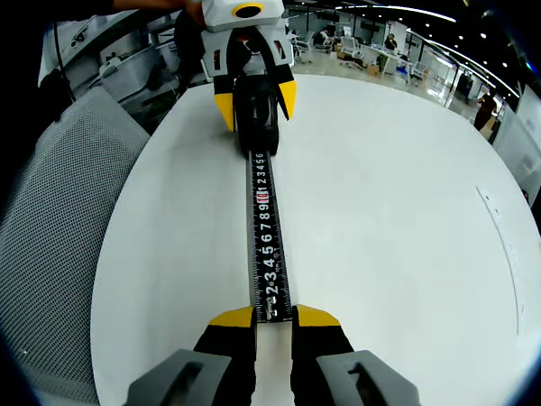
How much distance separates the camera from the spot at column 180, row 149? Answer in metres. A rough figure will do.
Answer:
Approximately 0.24 m
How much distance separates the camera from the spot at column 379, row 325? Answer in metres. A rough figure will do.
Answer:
Approximately 0.10 m
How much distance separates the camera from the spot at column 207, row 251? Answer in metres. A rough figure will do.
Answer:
Approximately 0.15 m
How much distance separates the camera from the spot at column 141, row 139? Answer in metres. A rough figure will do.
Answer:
Approximately 0.29 m
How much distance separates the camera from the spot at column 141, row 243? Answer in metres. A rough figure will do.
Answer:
Approximately 0.16 m
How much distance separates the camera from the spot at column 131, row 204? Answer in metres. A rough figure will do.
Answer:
Approximately 0.19 m
